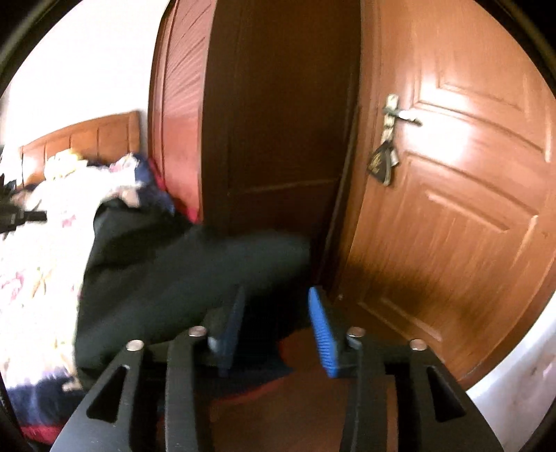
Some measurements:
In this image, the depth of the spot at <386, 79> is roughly 16.5 inches.
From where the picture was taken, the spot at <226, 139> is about 15.8 inches away.
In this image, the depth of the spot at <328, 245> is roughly 30.8 inches.
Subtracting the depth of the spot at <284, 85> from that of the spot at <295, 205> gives 7.9 inches.
